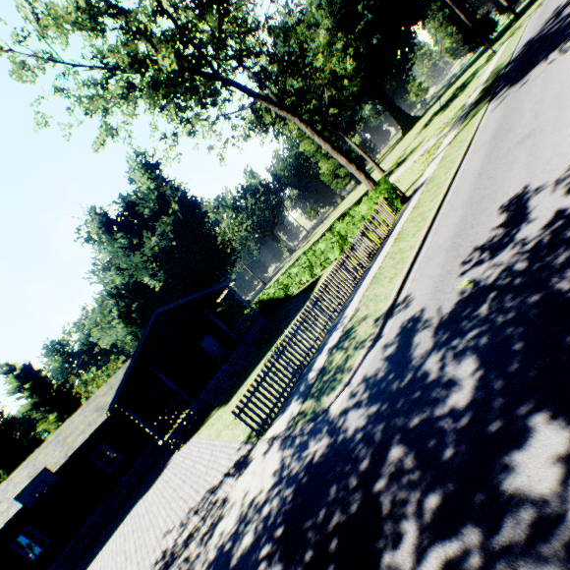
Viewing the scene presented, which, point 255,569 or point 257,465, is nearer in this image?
point 255,569

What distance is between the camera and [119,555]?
41.3ft

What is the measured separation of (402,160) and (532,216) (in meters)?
33.7

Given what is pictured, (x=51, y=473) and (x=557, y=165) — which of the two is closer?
(x=557, y=165)

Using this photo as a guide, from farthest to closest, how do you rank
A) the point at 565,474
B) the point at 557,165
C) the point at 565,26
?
the point at 565,26, the point at 557,165, the point at 565,474

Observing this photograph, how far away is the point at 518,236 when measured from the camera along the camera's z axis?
252 inches

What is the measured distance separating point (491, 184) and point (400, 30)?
3076 inches

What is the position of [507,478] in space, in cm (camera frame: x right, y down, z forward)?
(238, 206, 329)

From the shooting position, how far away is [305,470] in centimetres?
640

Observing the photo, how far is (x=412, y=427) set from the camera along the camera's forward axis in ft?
16.1

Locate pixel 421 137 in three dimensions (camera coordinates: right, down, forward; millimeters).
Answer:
(17070, -18473, 39159)

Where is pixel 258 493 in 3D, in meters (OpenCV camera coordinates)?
(-0.59, 4.78, 7.16)

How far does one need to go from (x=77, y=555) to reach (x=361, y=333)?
22173mm

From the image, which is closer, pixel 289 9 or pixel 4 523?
pixel 4 523

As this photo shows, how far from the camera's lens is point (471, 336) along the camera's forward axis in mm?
5353

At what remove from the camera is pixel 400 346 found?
6.97 meters

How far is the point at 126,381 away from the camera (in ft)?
59.8

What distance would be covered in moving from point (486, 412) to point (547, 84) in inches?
594

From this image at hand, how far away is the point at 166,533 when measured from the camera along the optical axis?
10.2 meters

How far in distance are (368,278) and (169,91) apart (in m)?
16.5

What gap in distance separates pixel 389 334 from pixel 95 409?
23.1m

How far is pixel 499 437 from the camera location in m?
3.67

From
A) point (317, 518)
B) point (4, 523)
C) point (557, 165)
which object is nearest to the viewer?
point (317, 518)
